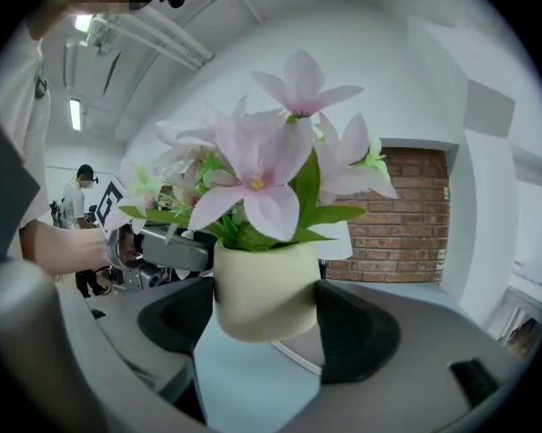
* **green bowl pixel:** green bowl not found
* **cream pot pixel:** column 265, row 289
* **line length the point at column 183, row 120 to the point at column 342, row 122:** 1380 millimeters
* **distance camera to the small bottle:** small bottle not visible
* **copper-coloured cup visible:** no
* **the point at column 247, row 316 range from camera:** 57 millimeters
